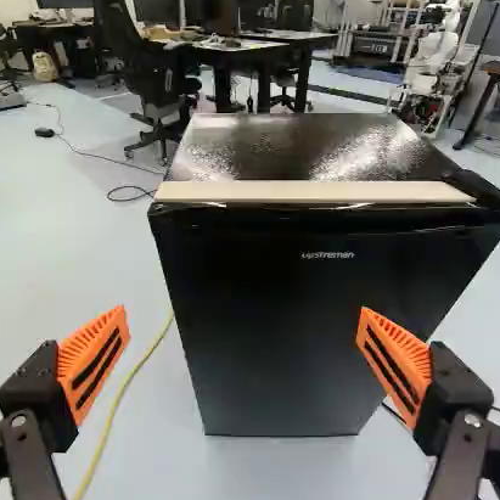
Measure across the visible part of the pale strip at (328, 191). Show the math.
Actual size ≈ 42.3 cm
Endpoints: (157, 191), (461, 191)
Size in pixels = 461 − 157 = 304 px
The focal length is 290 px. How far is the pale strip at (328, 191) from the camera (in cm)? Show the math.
Distance from the camera = focal length × actual size ÷ size in pixels = 290 × 42.3 ÷ 304 = 40.4 cm
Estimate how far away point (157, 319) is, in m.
1.210
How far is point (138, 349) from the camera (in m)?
1.103
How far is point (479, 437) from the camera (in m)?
0.098
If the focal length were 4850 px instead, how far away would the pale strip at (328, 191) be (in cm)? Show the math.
Distance from the camera = focal length × actual size ÷ size in pixels = 4850 × 42.3 ÷ 304 = 674.9 cm
